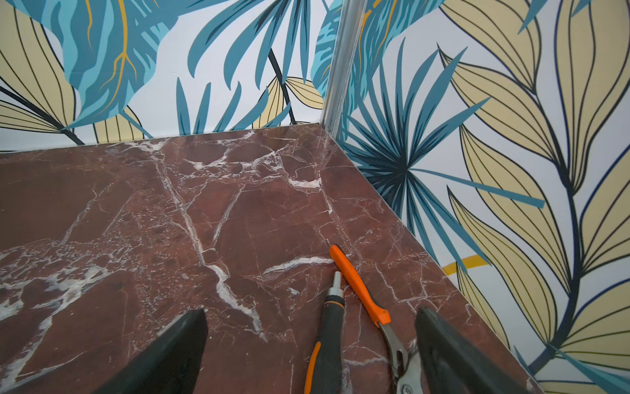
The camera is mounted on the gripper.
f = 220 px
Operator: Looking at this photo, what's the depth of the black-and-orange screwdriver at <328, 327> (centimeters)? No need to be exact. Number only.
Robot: 24
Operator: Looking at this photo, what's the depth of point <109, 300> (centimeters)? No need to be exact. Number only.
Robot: 24
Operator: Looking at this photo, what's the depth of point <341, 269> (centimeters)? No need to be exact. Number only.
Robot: 30
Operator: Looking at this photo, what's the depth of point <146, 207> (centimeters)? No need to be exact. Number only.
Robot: 33
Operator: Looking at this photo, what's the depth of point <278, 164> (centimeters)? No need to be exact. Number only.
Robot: 45
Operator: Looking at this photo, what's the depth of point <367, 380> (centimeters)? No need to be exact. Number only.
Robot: 23
